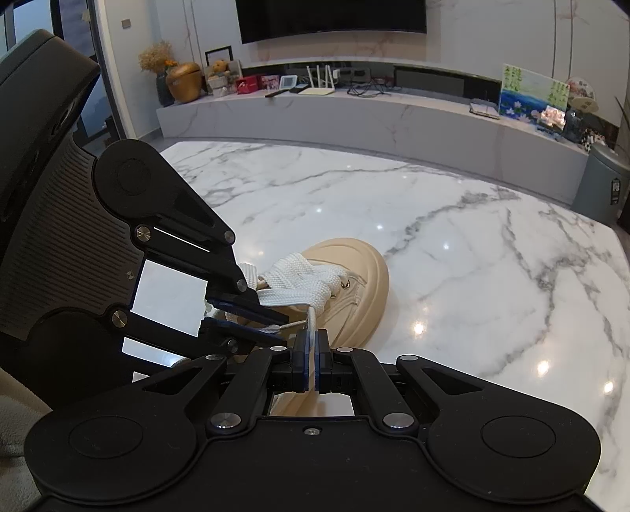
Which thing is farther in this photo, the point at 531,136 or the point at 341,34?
the point at 341,34

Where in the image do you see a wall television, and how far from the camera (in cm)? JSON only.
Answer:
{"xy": [335, 15], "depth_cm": 117.5}

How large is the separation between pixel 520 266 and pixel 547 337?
0.107 m

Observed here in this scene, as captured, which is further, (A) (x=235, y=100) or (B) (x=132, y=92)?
(B) (x=132, y=92)

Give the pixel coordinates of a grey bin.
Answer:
[598, 184]

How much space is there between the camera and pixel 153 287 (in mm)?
343

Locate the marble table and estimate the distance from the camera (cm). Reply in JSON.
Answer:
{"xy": [472, 256], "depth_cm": 32.7}

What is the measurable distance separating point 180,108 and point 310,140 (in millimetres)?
1249

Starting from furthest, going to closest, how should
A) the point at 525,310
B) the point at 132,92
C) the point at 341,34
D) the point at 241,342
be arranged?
1. the point at 132,92
2. the point at 341,34
3. the point at 525,310
4. the point at 241,342

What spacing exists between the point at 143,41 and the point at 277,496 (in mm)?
3118

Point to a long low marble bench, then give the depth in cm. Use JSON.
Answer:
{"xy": [354, 114], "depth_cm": 142.4}

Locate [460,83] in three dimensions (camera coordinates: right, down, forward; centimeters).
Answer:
(80.8, -99.0, 123.5)

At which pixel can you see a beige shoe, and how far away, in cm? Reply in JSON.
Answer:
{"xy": [354, 275], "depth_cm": 23.7}

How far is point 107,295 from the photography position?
9.6cm

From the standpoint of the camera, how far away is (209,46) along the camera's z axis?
1.734 m

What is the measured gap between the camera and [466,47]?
1.046 meters

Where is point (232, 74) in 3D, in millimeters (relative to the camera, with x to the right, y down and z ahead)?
(-611, -1443, 1842)

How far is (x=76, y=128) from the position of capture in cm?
231.3

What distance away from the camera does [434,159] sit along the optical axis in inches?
53.67

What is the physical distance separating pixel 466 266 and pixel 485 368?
13.3cm

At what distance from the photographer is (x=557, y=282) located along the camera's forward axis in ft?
0.912

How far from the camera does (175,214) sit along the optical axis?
0.413 feet
